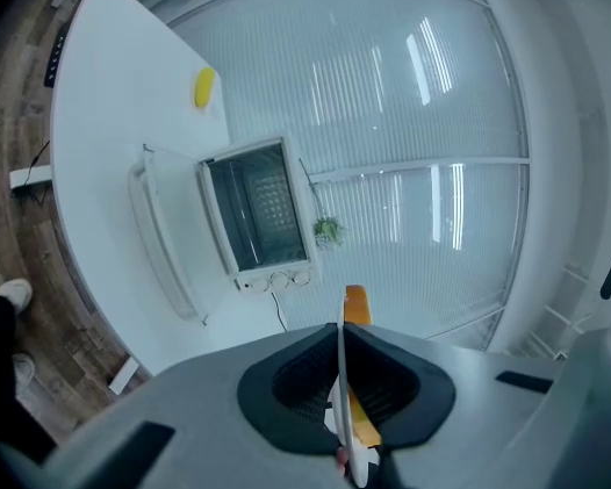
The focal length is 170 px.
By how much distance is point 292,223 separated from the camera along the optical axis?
0.715 metres

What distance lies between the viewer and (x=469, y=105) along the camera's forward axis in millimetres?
460

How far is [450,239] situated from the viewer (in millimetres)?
712

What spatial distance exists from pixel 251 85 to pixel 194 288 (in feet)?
2.488

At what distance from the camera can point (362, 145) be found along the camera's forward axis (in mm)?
613

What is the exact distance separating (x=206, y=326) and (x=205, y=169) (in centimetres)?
39.4

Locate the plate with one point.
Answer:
[340, 394]

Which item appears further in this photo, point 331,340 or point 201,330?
point 201,330

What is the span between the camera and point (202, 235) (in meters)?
0.433

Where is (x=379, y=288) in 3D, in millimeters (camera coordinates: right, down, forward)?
(372, 232, 834)

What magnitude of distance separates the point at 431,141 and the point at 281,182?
0.669m

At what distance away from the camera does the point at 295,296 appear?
0.879 meters

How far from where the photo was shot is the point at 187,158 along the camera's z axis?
39.3 cm

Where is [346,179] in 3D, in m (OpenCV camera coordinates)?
(0.163, -0.265, 0.668)

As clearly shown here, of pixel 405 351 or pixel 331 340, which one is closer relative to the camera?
pixel 405 351

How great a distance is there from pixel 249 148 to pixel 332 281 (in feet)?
2.177

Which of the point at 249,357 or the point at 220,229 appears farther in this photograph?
the point at 220,229

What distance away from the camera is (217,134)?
537mm
